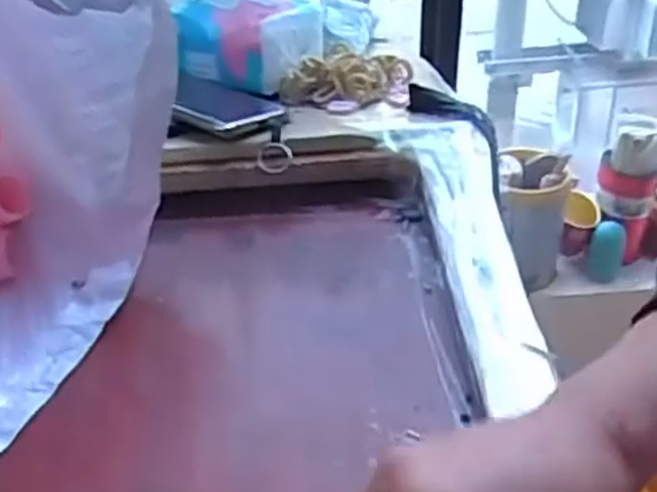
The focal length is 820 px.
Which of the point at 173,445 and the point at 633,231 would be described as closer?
the point at 173,445

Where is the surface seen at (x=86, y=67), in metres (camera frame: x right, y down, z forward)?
(-0.153, -0.113, 0.513)

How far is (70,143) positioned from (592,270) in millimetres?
1003

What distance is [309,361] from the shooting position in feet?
1.58

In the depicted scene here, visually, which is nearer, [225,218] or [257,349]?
[257,349]

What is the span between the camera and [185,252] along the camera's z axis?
0.57 meters

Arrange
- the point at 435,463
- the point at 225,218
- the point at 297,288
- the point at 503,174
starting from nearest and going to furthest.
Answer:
the point at 435,463 < the point at 297,288 < the point at 225,218 < the point at 503,174

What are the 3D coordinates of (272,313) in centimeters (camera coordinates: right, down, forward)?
(-3.5, 4.2, 51.1)

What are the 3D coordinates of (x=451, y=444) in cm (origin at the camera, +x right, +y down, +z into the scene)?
(4.0, 6.5, 27.2)

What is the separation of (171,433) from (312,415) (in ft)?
0.25

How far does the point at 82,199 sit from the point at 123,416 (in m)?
0.17

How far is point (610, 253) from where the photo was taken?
4.379 feet

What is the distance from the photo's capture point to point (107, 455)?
1.379ft

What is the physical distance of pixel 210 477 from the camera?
0.41 metres

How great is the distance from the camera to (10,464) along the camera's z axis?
1.362 feet

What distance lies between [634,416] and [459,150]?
0.35 meters

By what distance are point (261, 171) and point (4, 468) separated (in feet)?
0.91

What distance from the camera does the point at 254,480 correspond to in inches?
15.98

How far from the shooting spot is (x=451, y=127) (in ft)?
2.02

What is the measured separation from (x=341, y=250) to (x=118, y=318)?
0.517 feet

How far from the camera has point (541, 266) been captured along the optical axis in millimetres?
1330

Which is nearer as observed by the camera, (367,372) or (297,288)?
(367,372)

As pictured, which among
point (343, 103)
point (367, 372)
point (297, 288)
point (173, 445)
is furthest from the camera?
point (343, 103)
